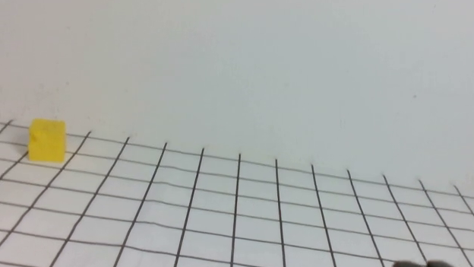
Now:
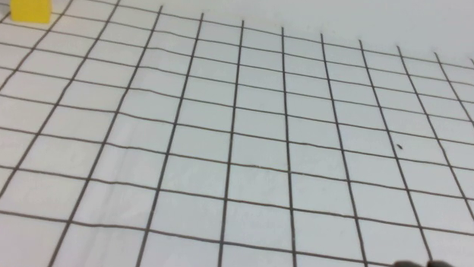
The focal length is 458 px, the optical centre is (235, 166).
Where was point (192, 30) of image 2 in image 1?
[194, 164]
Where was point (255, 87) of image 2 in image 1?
[253, 216]
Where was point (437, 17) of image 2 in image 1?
[416, 149]
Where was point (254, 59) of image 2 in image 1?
[251, 190]
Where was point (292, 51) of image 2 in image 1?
[285, 179]
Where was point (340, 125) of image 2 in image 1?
[335, 252]
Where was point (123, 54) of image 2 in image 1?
[130, 188]
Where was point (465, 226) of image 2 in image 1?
out of view
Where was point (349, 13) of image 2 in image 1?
[336, 146]
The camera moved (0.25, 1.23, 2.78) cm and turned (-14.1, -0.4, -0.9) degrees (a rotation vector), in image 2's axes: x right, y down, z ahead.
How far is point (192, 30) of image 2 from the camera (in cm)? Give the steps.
Same point in image 1: (194, 164)
Lens distortion: small
Without the rotation = (194, 164) rotated by (14.1, 0.4, 0.9) degrees = (197, 48)
Disparity in y = 48 - 30 = 18 px
Pixels from centre = 48 - 166 = -118 px
Depth = (focal length × move down - pixels from centre × move ahead) / disparity = (458 × 1.23 - (-118) × 2.78) / 18 = (563.34 - (-328.04)) / 18 = 891.38 / 18 = 49.5 cm
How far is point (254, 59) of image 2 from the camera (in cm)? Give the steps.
Same point in image 1: (251, 190)
Lens distortion: small
Without the rotation = (251, 190) rotated by (14.1, 0.4, 0.9) degrees = (255, 76)
Disparity in y = 76 - 59 = 17 px
Pixels from centre = 76 - 166 = -90 px
Depth = (focal length × move down - pixels from centre × move ahead) / disparity = (458 × 1.23 - (-90) × 2.78) / 17 = (563.34 - (-250.2)) / 17 = 813.54 / 17 = 47.9 cm
